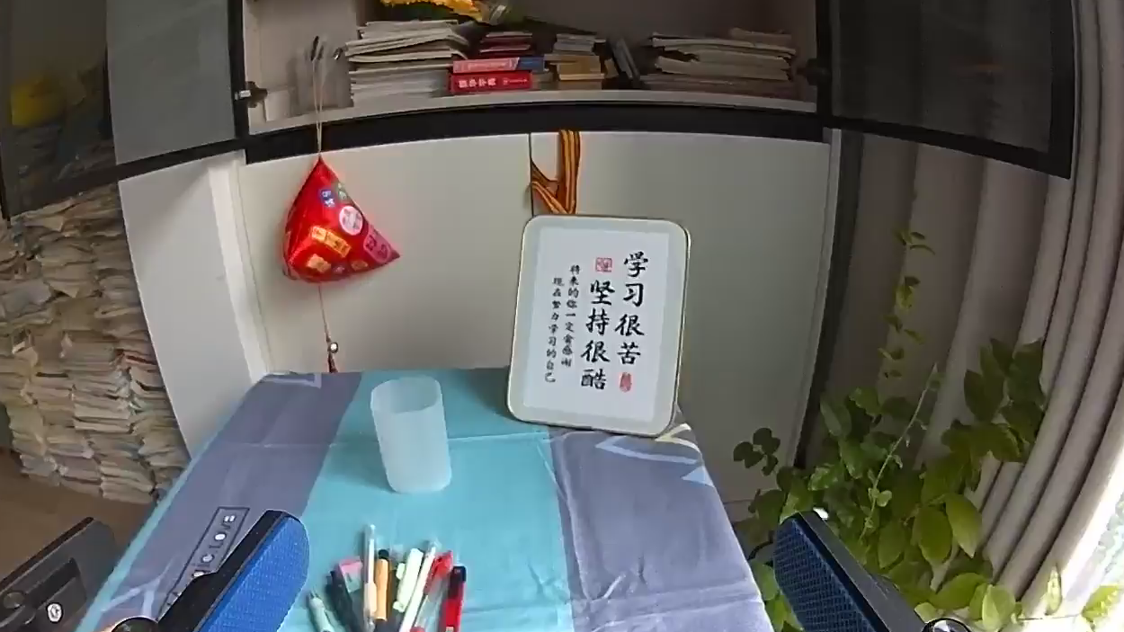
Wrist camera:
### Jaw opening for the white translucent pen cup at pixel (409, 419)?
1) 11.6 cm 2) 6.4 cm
2)

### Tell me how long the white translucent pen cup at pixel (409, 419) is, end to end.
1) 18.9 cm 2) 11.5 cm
2)

